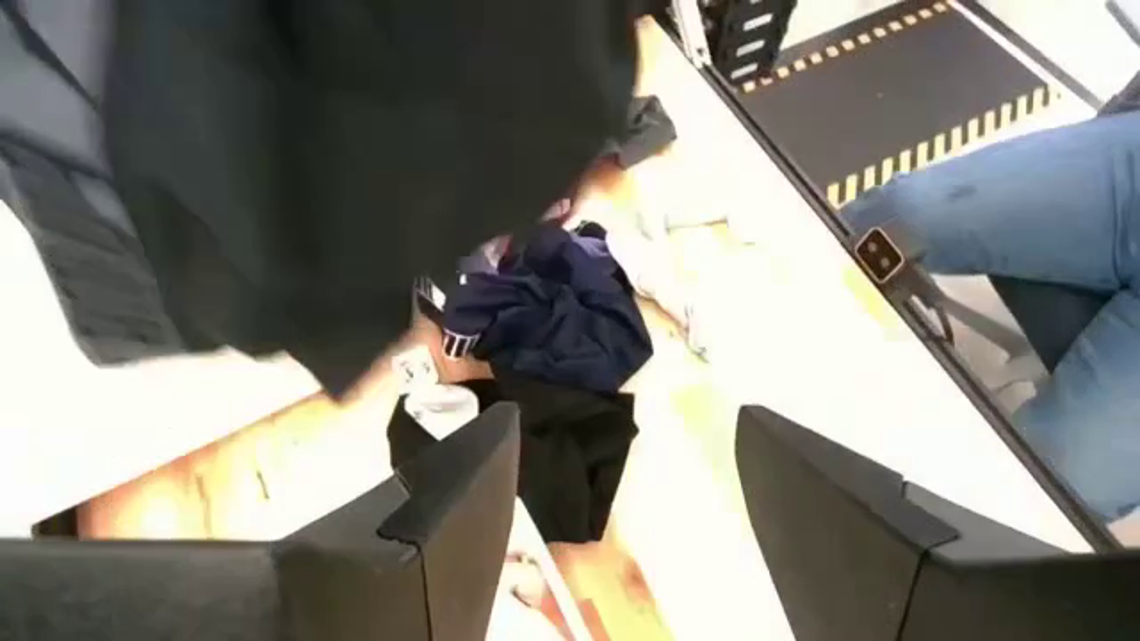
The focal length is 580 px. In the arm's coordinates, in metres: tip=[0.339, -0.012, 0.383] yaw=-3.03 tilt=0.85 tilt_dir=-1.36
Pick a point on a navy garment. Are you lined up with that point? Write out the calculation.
Navy garment: pixel (547, 312)
Where the gripper would land if lowered vertically: (649, 585)
Offset right in the image ≈ -0.072 m
Offset up in the image ≈ 0.205 m
Image right, in the arm's axes = (cos(yaw), sin(yaw)) = (cos(-3.03), sin(-3.03)) = (-0.994, -0.111)
Image up, in the arm's axes = (-sin(yaw), cos(yaw)) = (0.111, -0.994)
Move = offset right · image right + offset up · image up = -0.072 · (-0.994, -0.111) + 0.205 · (0.111, -0.994) = (0.094, -0.196) m
Goal = tip + move = (0.339, -0.012) + (0.094, -0.196) = (0.433, -0.208) m
Length of the move = √(0.094² + (-0.196)²) = 0.217 m
Lined up (within 0.02 m)? 0.217 ≥ 0.02, so no
